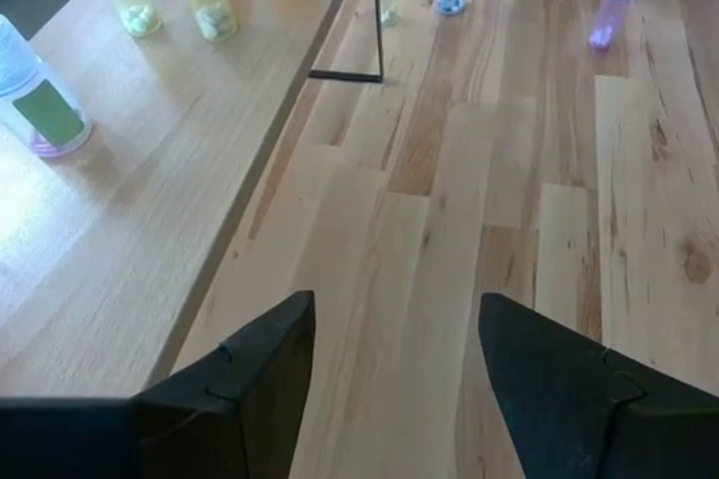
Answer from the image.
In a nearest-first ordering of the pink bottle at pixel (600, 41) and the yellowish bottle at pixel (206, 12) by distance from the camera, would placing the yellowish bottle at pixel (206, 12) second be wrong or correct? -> wrong
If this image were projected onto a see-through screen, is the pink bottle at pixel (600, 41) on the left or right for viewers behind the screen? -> left
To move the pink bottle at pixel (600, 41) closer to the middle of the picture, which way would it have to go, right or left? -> left
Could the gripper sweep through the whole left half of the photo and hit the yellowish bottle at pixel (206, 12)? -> yes
